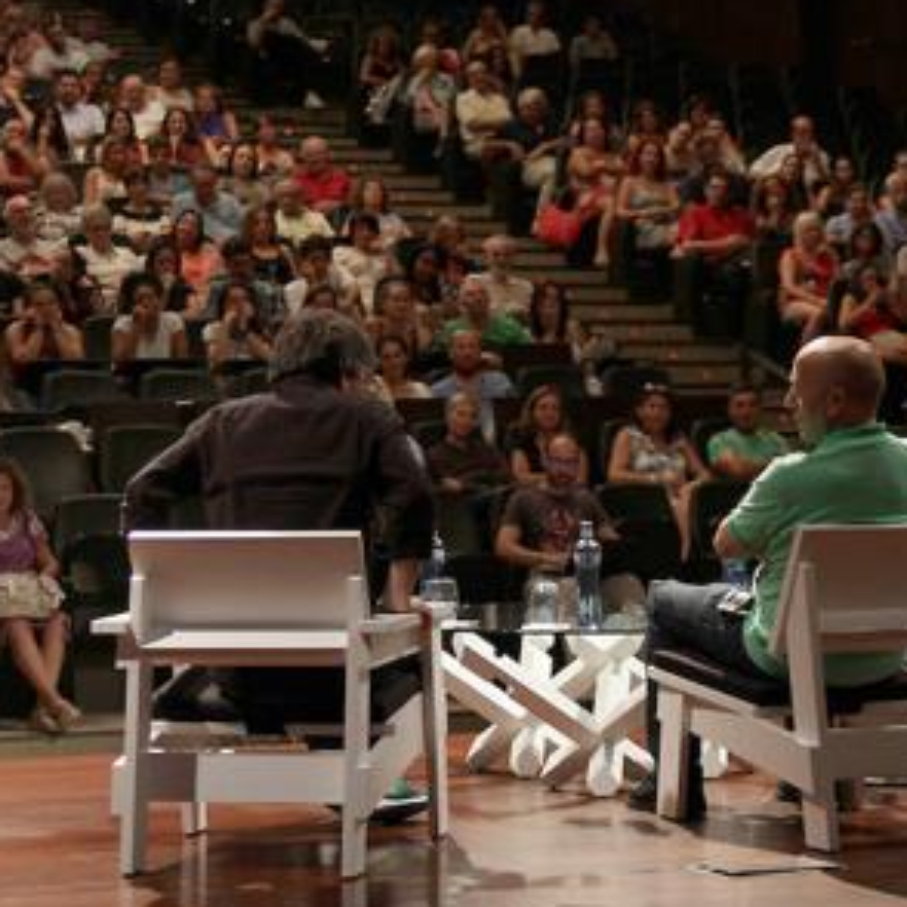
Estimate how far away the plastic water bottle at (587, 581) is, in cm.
645.3
